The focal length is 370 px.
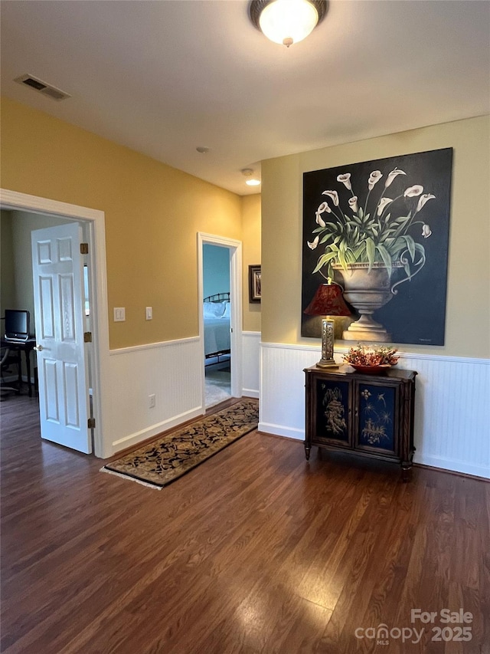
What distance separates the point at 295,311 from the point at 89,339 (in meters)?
1.88

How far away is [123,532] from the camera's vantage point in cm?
224

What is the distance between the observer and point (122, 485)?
9.11 ft

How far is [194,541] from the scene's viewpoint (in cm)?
217

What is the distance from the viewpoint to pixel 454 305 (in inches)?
115

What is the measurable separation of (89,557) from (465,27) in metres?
3.33

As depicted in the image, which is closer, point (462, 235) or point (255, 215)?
point (462, 235)

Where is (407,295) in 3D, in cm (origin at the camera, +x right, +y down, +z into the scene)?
(133, -26, 306)

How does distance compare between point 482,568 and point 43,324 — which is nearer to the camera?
point 482,568

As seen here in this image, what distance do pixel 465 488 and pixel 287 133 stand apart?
303cm

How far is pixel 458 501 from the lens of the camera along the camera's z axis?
256cm

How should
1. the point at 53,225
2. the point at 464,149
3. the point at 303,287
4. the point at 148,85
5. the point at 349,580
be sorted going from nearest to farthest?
the point at 349,580 < the point at 148,85 < the point at 464,149 < the point at 303,287 < the point at 53,225

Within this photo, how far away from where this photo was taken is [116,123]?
2834 millimetres

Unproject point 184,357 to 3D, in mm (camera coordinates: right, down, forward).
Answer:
(-669, 337, 4113)

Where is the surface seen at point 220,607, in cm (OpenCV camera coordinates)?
(-11, 128, 171)

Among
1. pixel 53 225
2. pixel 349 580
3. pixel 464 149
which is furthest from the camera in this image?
pixel 53 225

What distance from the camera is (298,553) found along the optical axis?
81.4 inches

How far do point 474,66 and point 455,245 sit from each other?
1195 millimetres

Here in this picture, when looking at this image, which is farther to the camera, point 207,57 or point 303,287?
point 303,287

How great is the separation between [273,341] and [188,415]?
133 centimetres

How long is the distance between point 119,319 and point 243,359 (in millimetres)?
2144

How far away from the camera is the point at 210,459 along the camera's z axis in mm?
3203

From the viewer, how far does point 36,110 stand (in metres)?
2.65
